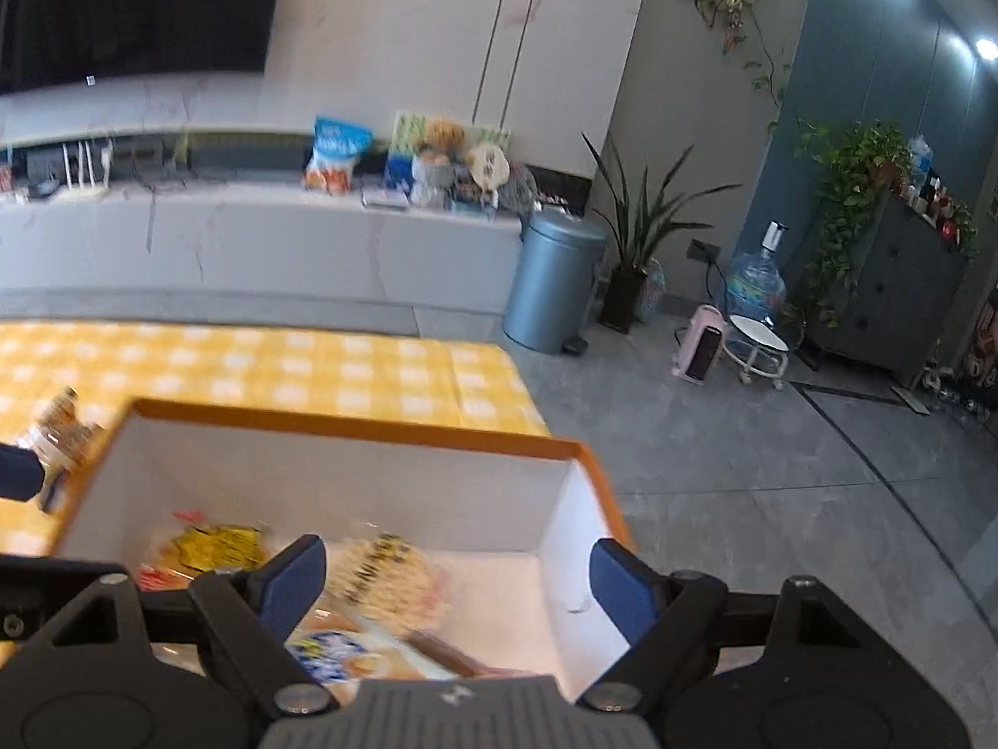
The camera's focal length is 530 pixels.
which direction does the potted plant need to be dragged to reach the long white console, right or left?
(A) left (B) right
A
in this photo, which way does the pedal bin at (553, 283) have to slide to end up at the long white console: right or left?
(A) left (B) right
A
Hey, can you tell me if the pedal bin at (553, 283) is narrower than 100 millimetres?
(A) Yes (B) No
B
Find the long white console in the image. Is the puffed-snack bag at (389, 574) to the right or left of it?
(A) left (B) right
B
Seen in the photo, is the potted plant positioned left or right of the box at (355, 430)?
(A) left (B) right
B
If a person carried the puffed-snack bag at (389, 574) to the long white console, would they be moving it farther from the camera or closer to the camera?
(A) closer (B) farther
B
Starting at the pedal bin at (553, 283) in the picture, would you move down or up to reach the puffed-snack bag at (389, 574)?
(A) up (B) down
B
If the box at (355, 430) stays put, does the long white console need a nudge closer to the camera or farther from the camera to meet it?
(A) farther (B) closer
B
